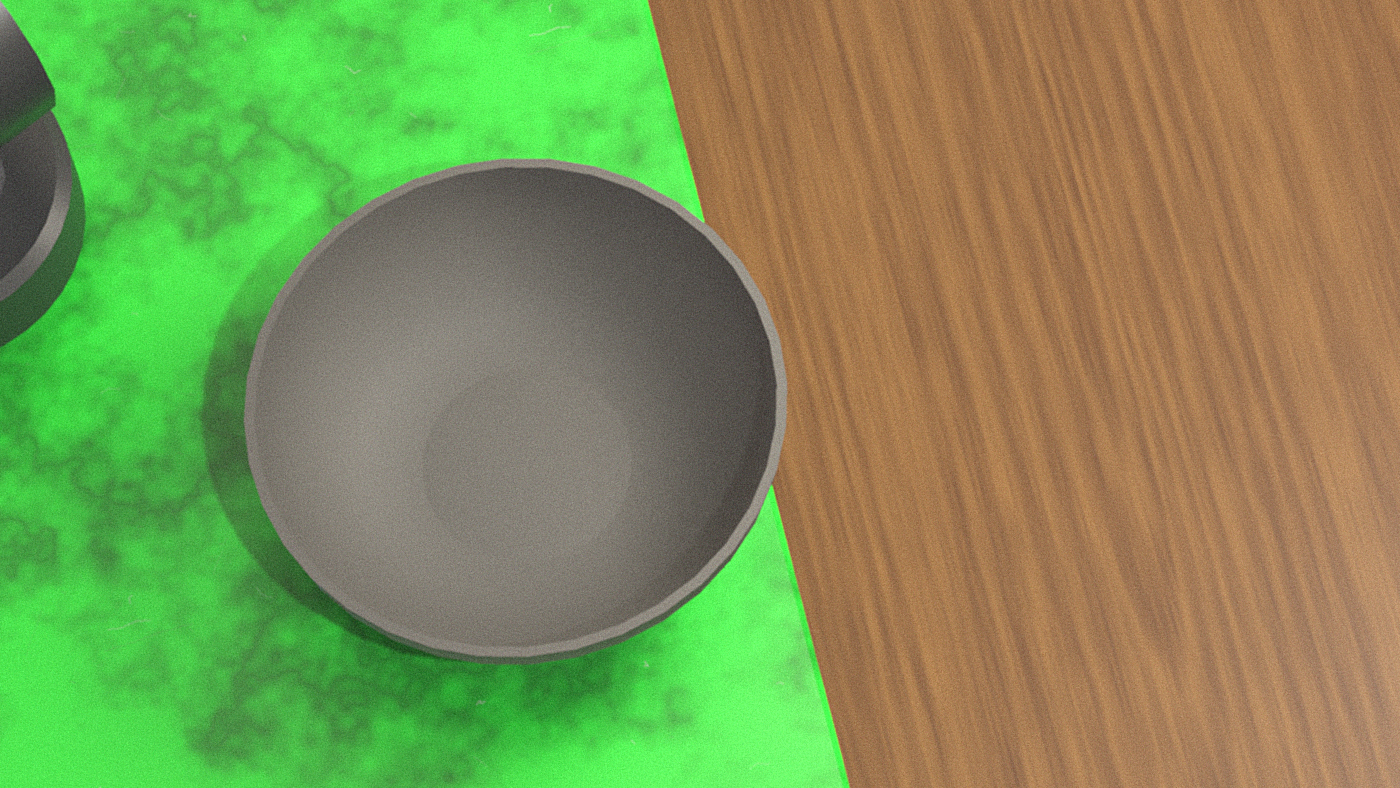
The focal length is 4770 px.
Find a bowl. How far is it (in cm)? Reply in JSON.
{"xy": [516, 410], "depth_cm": 145.6}
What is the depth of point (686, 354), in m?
1.449
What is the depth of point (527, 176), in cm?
144.0
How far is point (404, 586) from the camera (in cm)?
142.5
